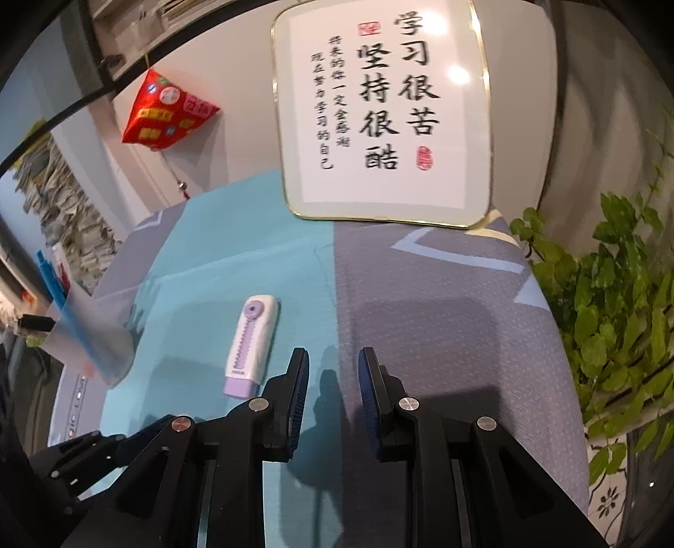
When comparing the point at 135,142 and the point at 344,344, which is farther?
the point at 135,142

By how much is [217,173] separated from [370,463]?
0.66 metres

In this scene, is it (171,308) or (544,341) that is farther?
(171,308)

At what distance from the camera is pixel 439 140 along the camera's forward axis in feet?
0.55

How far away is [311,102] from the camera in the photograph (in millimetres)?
190

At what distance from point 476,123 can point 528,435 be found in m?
0.22

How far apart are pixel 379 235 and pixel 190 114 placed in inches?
18.66

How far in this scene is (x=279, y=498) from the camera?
10.9cm

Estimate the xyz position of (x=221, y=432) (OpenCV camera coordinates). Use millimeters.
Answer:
(-35, 44, 65)

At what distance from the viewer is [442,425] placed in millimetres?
66

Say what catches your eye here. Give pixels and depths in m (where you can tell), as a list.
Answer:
- framed sign (383, 114): 0.175 m
- green plant (611, 295)
- grey cloth (442, 303): 0.164 m
- red bag (168, 114): 0.334 m

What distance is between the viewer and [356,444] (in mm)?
124

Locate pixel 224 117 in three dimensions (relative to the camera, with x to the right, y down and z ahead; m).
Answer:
(-0.239, -0.371, 0.438)

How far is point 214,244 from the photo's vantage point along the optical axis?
27.0 centimetres

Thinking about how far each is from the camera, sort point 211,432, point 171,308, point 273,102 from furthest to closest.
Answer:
point 273,102
point 171,308
point 211,432

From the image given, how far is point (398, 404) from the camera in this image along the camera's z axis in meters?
0.08

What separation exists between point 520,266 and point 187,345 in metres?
0.28

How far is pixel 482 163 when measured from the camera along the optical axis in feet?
0.54
